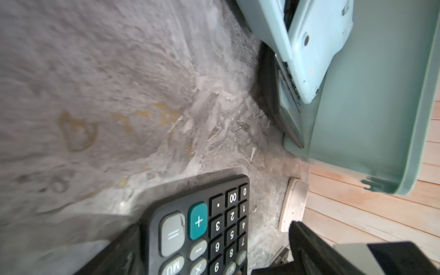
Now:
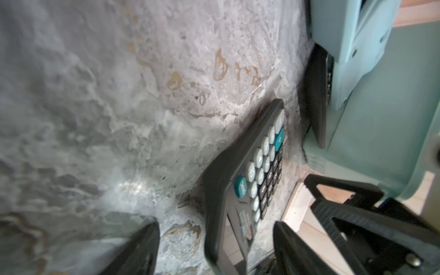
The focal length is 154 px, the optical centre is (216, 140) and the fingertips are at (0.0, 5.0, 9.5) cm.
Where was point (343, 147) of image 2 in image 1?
[324, 141]
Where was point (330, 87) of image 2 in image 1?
[293, 82]
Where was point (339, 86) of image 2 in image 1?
[302, 79]
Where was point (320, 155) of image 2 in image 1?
[302, 153]
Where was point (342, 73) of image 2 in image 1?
[300, 66]
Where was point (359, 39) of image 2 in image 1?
[309, 23]
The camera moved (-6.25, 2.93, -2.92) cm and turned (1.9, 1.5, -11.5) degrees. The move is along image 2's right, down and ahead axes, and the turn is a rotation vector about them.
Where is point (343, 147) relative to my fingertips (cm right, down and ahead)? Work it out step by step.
Same point in image 1: (324, 141)
Lens distortion: small
Corrected for the turn = (324, 141) rotated by (-1.9, -1.5, 11.5) degrees = (316, 167)
Disparity in x = 316 - 343 = -27 px
Pixels from centre = 316 - 216 = 100 px
Depth = (focal length · move right - pixels from centre · move ahead) / disparity = (154 · (-6.25) - 100 · (-2.92)) / (-27) = (-962.5 - (-292)) / (-27) = -670.5 / (-27) = 24.8 cm
Right of the camera = (x - centre x) · depth / focal length = (343 - 216) · 24.8 / 154 = 20.5 cm
Down from the camera = (y - centre y) · depth / focal length = (147 - 140) · 24.8 / 154 = 1.1 cm
Offset = (right, down, depth) - fingertips = (20.5, 1.1, 24.8) - (0.0, 5.0, 9.5) = (20.5, -3.9, 15.3) cm
Is that point where the fingertips would close? no
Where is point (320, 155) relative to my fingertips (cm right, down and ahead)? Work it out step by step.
Same point in image 1: (302, 153)
Lens distortion: small
Corrected for the turn = (302, 153) rotated by (-1.9, -1.5, 11.5) degrees = (292, 174)
Disparity in x = 292 - 320 = -28 px
Pixels from centre = 292 - 216 = 76 px
Depth = (focal length · move right - pixels from centre · move ahead) / disparity = (154 · (-6.25) - 76 · (-2.92)) / (-28) = (-962.5 - (-221.92)) / (-28) = -740.58 / (-28) = 26.4 cm
Right of the camera ≈ 17.9 cm
Down from the camera ≈ 2.3 cm
Offset = (right, down, depth) - fingertips = (17.9, 2.3, 26.4) - (0.0, 5.0, 9.5) = (17.9, -2.7, 16.9) cm
Is that point where the fingertips would close? no
